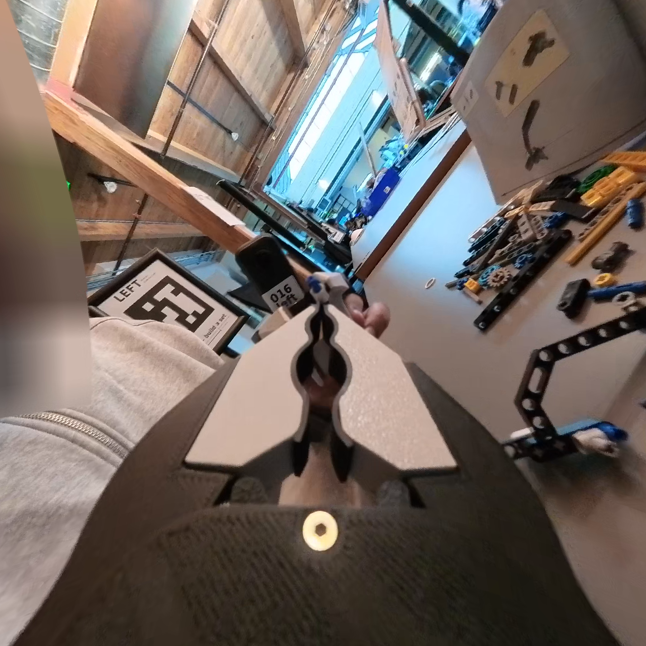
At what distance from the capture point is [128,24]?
1941mm

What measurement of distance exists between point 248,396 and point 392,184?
218.7 centimetres

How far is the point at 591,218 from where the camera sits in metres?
0.193

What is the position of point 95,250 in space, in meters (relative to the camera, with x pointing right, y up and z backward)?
(-2.914, 0.927, -3.717)

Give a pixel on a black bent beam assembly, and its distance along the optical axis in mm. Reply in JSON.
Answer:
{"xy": [559, 352], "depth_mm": 124}

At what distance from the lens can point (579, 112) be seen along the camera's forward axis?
0.690 feet

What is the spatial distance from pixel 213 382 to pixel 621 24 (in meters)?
0.310

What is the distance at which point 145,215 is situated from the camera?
430.2cm

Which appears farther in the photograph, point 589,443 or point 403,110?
point 403,110

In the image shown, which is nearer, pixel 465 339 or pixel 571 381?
pixel 571 381

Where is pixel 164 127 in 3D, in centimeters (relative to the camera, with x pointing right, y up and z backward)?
(-195.7, 239.3, -361.6)

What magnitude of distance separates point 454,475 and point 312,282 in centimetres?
12.2

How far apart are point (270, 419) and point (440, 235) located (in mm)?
484

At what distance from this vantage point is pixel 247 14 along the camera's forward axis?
375.4 cm

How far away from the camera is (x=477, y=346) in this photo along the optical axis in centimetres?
21.9

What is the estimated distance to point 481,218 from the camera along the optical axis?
0.366 meters

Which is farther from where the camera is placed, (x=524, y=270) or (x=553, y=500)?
(x=524, y=270)

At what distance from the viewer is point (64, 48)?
6.085 feet
